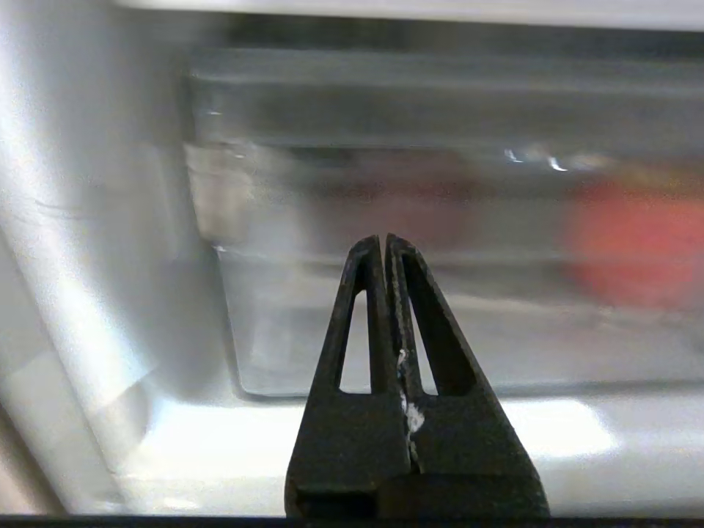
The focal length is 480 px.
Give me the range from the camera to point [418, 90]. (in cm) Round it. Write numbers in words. Seventeen centimetres.
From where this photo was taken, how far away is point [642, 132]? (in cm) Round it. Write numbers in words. Eighteen centimetres.
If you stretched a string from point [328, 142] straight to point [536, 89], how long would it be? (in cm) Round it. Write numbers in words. Eight centimetres.
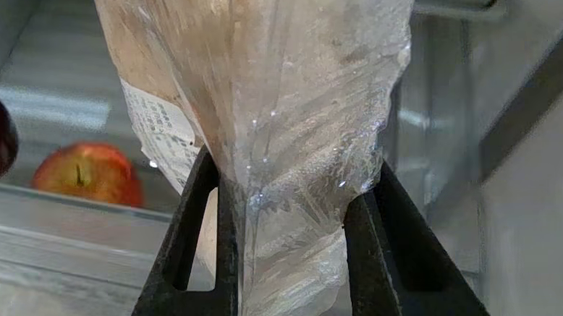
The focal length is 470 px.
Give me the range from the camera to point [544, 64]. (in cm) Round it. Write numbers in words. Twenty centimetres.
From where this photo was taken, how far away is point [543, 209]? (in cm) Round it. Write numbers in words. Nineteen centimetres.
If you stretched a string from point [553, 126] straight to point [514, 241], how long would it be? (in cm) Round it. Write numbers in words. Five centimetres.
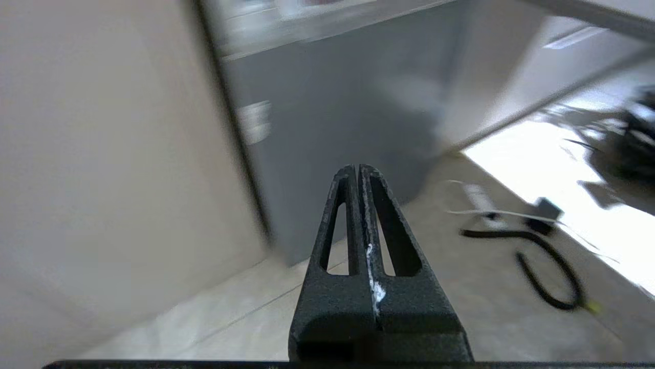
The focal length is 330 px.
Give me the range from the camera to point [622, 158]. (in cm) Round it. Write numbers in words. One hundred forty centimetres.
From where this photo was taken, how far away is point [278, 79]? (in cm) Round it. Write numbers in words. Sixty-four centimetres.
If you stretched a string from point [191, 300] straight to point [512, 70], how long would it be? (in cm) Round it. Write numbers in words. One hundred forty-two centimetres.
